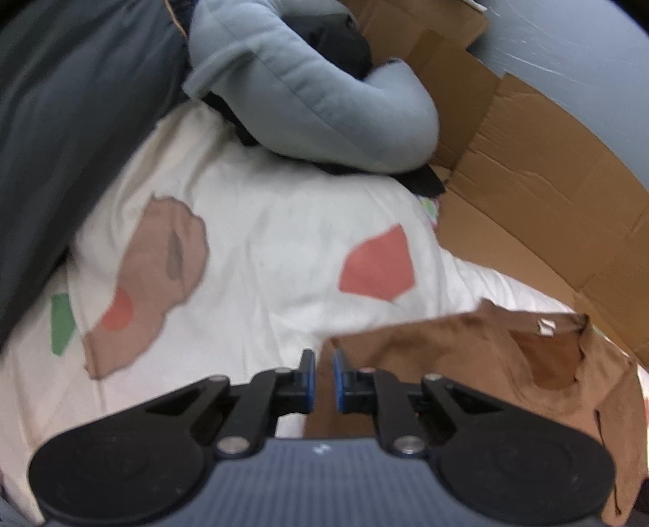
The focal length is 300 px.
Operator: camera to the white quilt at (264, 251) distance pls
Give it in cm. A rough figure will do. Format: JSON
Robot: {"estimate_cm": 20}
Operator: The spot at (154, 266) is how far from the camera in cm? A rough figure will do. Format: JSON
Robot: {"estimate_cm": 20}
Operator: Find the depth of the spot at (324, 156). Give it in cm. A rough figure will do. Format: JSON
Robot: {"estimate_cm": 22}
Operator: Locate the grey-blue padded cushion and estimate the distance from the camera (cm). Format: JSON
Robot: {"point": [316, 93], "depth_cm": 18}
